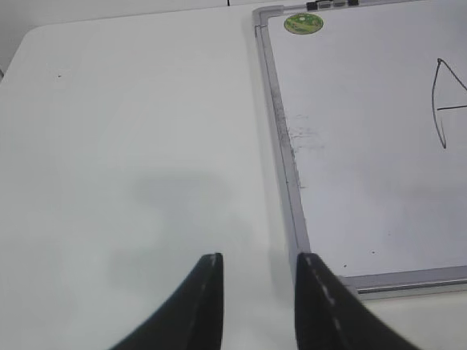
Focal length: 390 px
the board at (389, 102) ahead of fingertips along the gripper's axis (centimetres) = 34.3
the board L-R distance from jaws (centimetres) = 14.9 right
